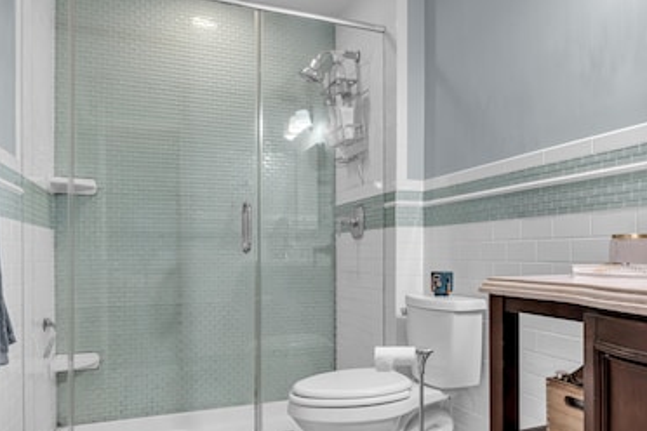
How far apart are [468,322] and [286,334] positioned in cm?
115

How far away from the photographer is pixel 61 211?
7.95 feet

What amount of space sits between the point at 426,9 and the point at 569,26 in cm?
99

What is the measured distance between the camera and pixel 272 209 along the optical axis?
270cm

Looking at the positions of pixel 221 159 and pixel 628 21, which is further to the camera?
pixel 221 159

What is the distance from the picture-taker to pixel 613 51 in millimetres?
1464

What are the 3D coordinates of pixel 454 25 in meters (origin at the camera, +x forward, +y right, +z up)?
(2.26, 0.57, 0.81)

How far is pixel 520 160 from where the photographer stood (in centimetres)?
180

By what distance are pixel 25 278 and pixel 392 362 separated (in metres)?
1.38

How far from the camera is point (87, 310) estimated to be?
95.9 inches

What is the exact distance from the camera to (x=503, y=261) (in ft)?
6.08

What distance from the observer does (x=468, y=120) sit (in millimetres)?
2134

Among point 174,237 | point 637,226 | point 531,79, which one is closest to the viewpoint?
point 637,226

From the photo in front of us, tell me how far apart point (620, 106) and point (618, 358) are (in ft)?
3.01

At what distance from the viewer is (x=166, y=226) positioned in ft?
8.75

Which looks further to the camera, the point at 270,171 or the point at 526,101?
the point at 270,171

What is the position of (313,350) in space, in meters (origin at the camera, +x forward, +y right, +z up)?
(2.75, -0.04, -0.73)

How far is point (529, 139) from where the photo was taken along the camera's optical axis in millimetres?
1783

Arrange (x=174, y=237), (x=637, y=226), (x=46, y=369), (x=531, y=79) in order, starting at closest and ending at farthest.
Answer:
(x=637, y=226)
(x=531, y=79)
(x=46, y=369)
(x=174, y=237)

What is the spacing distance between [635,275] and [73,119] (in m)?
2.28

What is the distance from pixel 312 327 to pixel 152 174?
1.11 m

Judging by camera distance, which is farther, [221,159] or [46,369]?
[221,159]

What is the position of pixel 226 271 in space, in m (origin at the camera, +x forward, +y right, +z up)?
(2.69, -0.48, -0.30)
